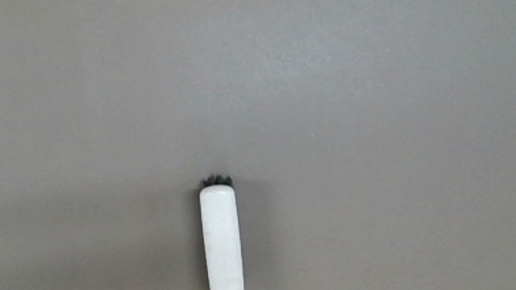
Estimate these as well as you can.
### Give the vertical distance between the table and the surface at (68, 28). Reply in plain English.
Measured up from the table, the surface at (68, 28) is at 0.0 centimeters.

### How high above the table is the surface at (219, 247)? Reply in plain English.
The surface at (219, 247) is 4.4 centimeters above the table.

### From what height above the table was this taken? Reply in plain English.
The lens's height over the table is 61.3 centimeters.

